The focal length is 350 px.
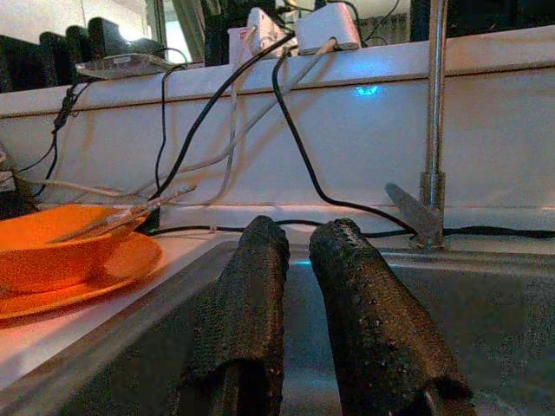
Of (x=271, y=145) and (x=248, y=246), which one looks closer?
(x=248, y=246)

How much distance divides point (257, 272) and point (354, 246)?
25 millimetres

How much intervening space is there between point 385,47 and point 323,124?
113 millimetres

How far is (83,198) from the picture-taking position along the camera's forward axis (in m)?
0.593

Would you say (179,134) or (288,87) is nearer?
(288,87)

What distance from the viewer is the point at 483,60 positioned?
0.372 m

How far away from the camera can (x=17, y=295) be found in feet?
1.073

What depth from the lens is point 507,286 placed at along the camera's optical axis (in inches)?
13.27

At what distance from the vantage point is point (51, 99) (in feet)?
1.860

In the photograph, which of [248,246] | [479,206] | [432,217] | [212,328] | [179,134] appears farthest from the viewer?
[179,134]

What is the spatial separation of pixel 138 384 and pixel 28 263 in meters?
0.137

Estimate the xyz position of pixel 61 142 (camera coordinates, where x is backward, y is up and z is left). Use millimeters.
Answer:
(-589, 106, 363)

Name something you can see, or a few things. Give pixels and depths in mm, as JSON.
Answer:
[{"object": "faucet", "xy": [431, 113], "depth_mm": 365}]

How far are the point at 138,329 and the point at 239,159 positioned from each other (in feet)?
0.913

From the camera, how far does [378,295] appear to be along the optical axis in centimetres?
6.7

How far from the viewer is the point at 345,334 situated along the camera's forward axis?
67mm

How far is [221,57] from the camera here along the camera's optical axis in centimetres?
52.5

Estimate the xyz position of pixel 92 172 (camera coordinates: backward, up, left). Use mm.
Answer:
(-581, 54, 306)
